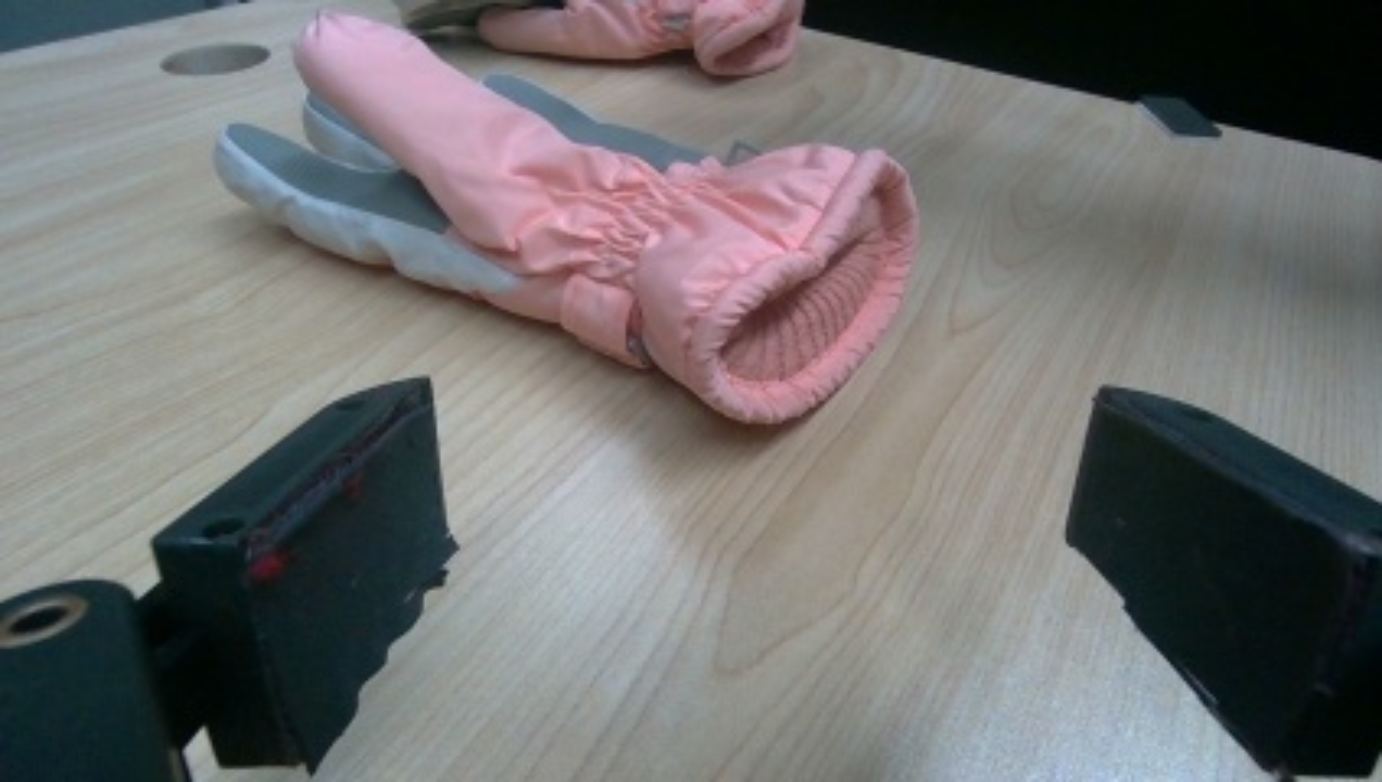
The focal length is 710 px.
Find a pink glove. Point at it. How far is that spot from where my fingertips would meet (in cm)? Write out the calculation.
Where the fingertips would meet: at (751, 438), depth ≈ 11.4 cm
Pink glove: at (735, 34), depth ≈ 33.4 cm
Ahead = object depth - fingertip depth = 33.4 - 11.4 = 22.0 cm
Right of the fingertips ≈ 1.1 cm
Down from the fingertips ≈ -17.7 cm
Distance = √(ahead² + right² + down²) = √(22.0² + 1.1² + (-17.7)²) = 28.3 cm
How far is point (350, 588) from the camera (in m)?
0.074
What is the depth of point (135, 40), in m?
0.377
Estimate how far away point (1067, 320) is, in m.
0.217
